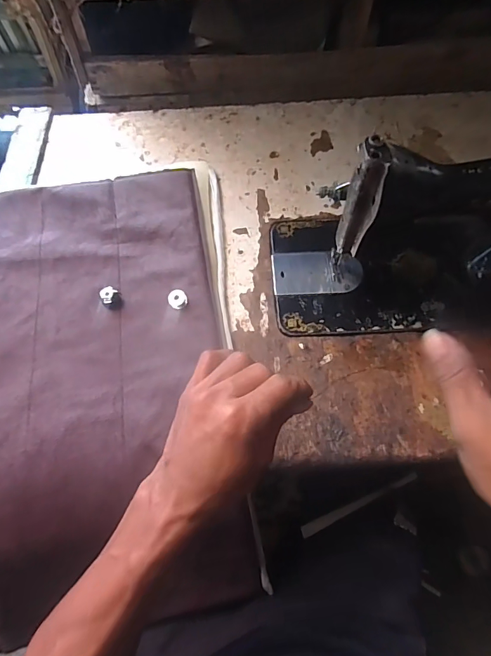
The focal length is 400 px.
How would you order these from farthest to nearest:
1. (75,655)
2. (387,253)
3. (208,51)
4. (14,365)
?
(208,51)
(387,253)
(14,365)
(75,655)

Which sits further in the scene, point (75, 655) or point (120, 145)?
point (120, 145)

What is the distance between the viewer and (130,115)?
66.5cm

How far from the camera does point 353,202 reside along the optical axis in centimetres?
40.9

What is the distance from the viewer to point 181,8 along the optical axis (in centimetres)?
68.3

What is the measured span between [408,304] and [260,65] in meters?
0.499

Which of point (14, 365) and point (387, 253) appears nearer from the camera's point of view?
point (14, 365)

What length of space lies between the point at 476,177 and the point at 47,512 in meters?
0.527

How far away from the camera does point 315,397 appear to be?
1.503 ft

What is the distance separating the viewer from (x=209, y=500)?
0.937 ft

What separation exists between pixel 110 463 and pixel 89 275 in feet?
0.790

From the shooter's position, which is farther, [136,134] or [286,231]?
[136,134]

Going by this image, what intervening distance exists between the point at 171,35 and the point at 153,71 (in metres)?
0.092

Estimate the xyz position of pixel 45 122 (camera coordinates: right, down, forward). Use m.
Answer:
(-0.328, -0.337, 0.660)

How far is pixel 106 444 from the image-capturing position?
0.423m

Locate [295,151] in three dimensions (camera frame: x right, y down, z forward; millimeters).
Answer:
(77, -273, 619)

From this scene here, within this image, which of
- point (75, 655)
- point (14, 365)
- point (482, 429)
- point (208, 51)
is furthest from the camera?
point (208, 51)

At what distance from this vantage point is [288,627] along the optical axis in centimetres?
46.8

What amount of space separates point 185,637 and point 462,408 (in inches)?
17.78

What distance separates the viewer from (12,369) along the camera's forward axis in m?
0.464

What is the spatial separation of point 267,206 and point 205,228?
0.324 ft

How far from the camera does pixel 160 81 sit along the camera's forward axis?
0.706 meters

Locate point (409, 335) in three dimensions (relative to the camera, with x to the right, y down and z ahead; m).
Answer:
(0.199, 0.009, 0.489)
